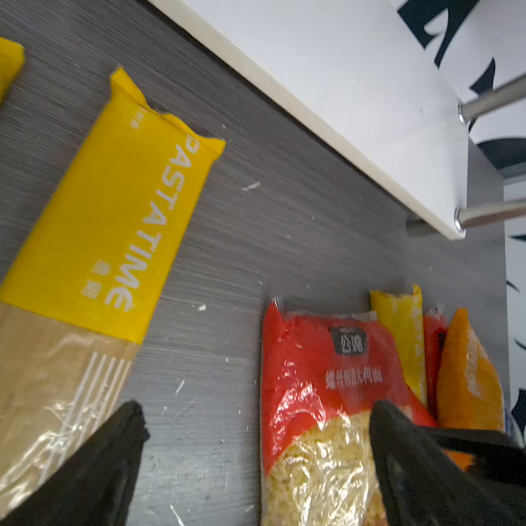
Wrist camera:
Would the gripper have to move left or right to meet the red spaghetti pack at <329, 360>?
right

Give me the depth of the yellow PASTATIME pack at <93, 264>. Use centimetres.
17.3

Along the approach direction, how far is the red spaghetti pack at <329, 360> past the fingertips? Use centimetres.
12.6

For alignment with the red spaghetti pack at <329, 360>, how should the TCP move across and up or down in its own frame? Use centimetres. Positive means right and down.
[6.8, 10.5]

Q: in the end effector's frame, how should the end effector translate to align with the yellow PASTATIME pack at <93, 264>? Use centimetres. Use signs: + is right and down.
[-9.4, -0.4]

